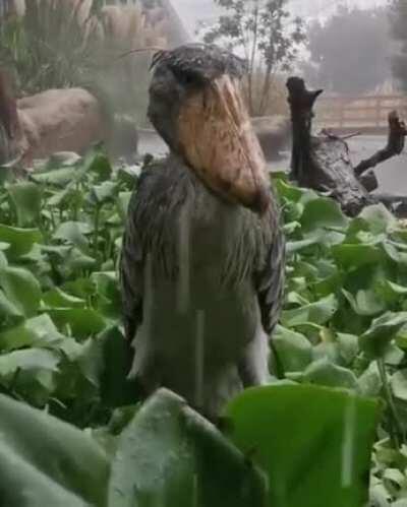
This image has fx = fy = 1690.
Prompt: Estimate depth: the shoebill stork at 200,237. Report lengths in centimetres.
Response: Somewhere near 305.9 centimetres.

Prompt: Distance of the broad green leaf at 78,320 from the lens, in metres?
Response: 3.768 metres.

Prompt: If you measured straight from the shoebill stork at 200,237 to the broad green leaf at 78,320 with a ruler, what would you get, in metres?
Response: About 0.781 metres apart.

